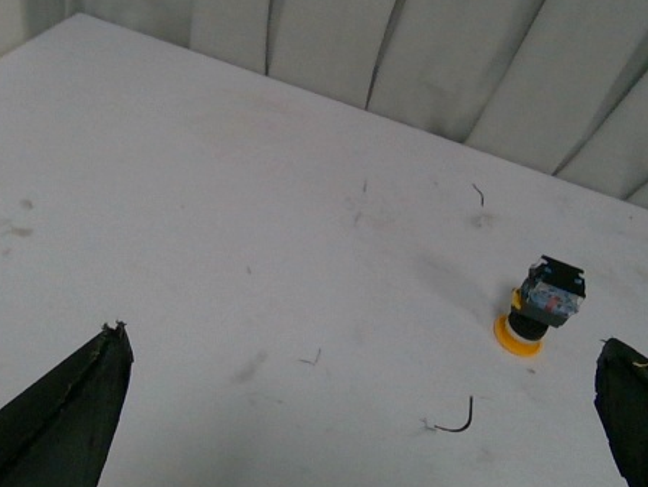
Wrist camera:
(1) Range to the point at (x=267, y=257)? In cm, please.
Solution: ~46.4 centimeters
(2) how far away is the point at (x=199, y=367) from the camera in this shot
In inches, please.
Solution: ~14.8 inches
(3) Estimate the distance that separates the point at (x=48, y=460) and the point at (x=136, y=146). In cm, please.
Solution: ~48.3 centimeters
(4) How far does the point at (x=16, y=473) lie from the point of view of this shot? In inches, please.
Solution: ~2.7 inches
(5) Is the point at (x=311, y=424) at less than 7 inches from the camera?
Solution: no
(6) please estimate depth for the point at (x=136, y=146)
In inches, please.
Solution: ~20.6 inches
